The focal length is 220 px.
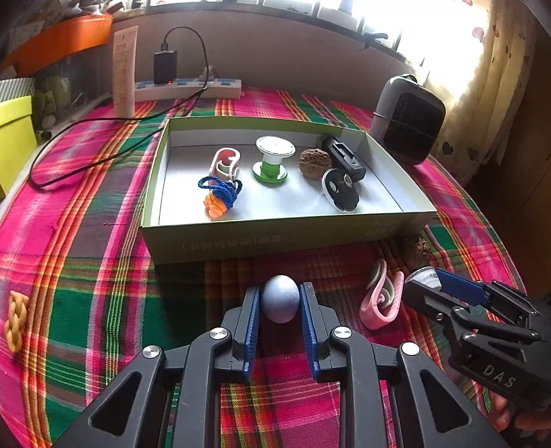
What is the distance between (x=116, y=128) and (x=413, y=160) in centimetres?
45.6

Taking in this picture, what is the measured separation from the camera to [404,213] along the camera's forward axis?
0.520 feet

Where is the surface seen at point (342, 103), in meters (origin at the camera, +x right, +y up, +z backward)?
(0.178, 0.327, -0.522)

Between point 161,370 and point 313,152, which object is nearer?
point 161,370

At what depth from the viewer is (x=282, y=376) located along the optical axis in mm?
98

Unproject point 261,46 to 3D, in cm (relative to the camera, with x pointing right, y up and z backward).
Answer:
(-3.5, 43.3, -41.8)

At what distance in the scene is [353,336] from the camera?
0.073 metres

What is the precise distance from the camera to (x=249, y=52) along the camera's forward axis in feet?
1.392

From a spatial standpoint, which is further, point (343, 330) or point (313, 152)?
point (313, 152)

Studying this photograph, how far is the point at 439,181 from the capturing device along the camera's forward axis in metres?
0.327

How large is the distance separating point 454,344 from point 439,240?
166 millimetres

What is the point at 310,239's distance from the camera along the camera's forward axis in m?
0.149

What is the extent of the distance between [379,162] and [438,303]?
0.623 feet

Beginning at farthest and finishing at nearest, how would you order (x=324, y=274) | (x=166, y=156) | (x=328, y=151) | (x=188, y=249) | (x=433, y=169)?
(x=433, y=169)
(x=328, y=151)
(x=166, y=156)
(x=324, y=274)
(x=188, y=249)

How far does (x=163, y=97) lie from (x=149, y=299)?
371mm

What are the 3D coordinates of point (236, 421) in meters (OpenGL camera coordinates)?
(-0.020, -0.097, -0.077)

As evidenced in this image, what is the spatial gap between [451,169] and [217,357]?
93.4cm

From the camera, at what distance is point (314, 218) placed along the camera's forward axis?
5.19 inches

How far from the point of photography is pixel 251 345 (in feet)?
0.250

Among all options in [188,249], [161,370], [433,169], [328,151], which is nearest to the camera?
[161,370]

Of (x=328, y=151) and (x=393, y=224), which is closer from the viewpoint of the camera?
(x=393, y=224)

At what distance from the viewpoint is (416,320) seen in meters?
0.134

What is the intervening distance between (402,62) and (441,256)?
0.663 metres
